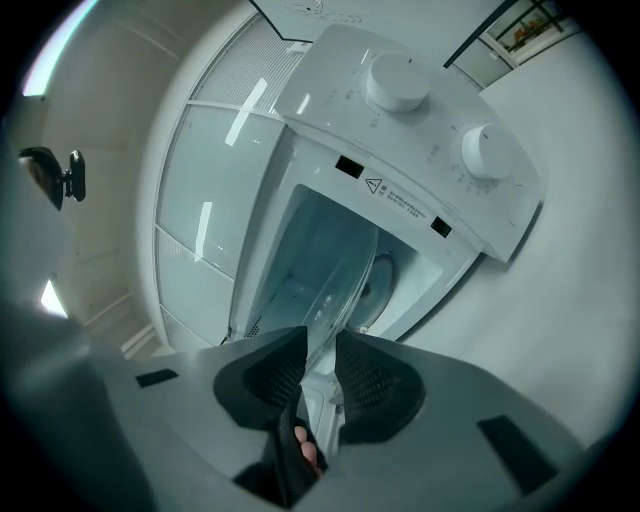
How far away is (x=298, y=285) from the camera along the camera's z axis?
0.444 metres

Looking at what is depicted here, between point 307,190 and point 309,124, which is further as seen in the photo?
point 307,190

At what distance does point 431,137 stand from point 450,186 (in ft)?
0.121

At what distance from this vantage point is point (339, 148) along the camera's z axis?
0.104 metres

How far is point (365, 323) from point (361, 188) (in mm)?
224

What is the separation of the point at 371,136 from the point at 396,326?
8.28 inches

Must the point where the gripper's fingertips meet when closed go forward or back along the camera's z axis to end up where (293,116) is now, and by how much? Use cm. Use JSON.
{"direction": "back", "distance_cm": 2.3}

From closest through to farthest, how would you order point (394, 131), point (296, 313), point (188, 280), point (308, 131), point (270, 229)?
point (394, 131)
point (308, 131)
point (270, 229)
point (296, 313)
point (188, 280)

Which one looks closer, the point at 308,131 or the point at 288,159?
the point at 308,131

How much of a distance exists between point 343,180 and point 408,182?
52 millimetres

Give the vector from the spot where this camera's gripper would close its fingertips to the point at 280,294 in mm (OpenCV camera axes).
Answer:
(-97, 54, 274)

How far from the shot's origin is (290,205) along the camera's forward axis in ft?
0.456

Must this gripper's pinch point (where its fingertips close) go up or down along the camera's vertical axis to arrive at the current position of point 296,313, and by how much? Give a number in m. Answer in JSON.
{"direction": "down", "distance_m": 0.100}

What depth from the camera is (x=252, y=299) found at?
0.624 feet

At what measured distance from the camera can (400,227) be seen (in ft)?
0.420

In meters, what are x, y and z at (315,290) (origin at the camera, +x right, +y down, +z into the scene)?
(-0.014, 0.113, 0.454)

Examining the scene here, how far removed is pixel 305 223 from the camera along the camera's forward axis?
1.195ft

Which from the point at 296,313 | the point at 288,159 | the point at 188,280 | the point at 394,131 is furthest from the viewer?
the point at 188,280

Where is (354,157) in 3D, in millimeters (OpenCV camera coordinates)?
(27, -76, 106)

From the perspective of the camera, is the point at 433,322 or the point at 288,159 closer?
the point at 288,159

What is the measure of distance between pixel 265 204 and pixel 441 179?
0.485 feet

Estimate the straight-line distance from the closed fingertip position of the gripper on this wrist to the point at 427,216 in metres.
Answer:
0.137

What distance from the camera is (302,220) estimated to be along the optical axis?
346 mm

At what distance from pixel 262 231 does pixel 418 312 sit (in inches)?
8.14

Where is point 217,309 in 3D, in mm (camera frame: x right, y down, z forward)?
(-893, 488, 1121)

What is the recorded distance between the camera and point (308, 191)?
14.1 cm

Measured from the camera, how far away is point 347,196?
125 mm
